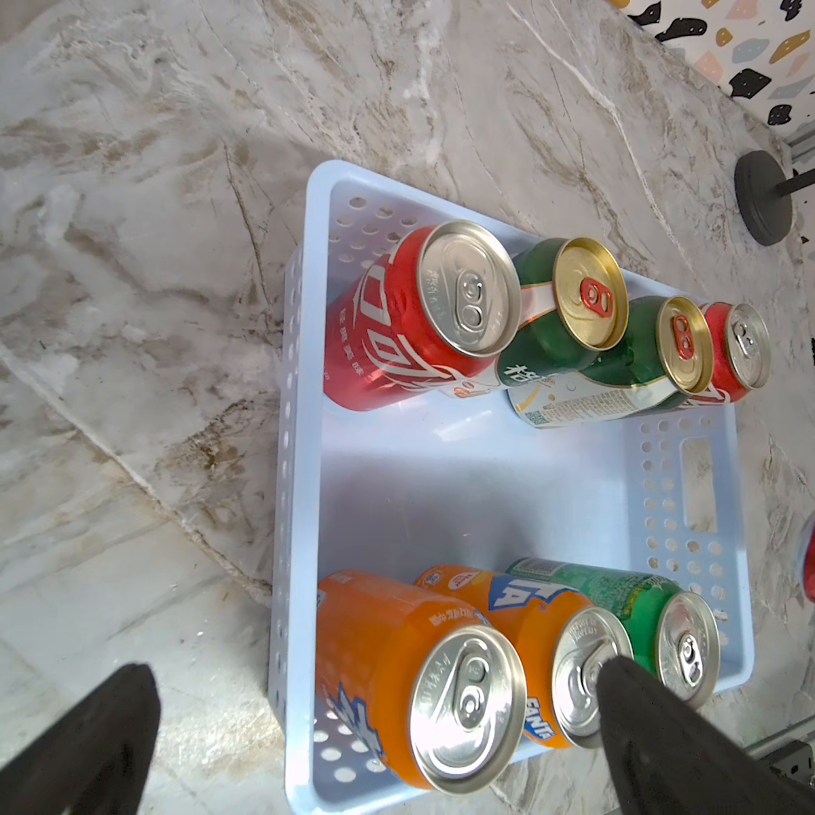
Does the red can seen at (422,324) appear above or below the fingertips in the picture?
above
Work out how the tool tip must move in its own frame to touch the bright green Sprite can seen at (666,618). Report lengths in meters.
0.144 meters to the right / 0.094 meters down / 0.099 meters forward
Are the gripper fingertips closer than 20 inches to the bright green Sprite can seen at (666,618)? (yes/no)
yes
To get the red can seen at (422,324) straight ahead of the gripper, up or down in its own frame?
up
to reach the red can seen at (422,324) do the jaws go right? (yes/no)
yes
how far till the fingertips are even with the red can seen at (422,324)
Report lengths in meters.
approximately 0.114 meters
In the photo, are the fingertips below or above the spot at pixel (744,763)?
above
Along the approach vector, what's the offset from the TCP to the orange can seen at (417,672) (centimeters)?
approximately 4.4 centimeters
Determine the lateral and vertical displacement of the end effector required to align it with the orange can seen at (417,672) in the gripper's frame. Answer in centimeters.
1.5 centimeters to the right / 5.7 centimeters down
